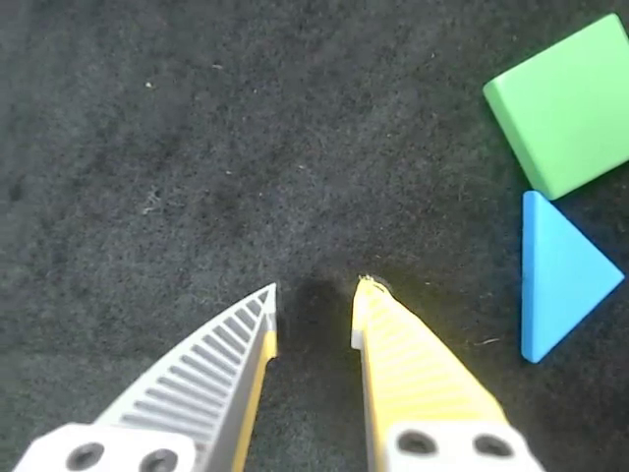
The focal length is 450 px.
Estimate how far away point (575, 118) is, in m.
0.113
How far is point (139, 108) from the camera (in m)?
0.127
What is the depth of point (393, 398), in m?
0.090
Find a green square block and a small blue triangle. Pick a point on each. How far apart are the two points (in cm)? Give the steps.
Green square block: at (560, 105), depth ~ 11.3 cm
Small blue triangle: at (568, 275), depth ~ 11.9 cm
Offset in the image plane ~ 4.4 cm
Depth offset = 11.9 - 11.3 = 0.6 cm
Distance = sqrt(offset in the image plane**2 + depth offset**2) = sqrt(4.4**2 + 0.6**2) = 4.4 cm
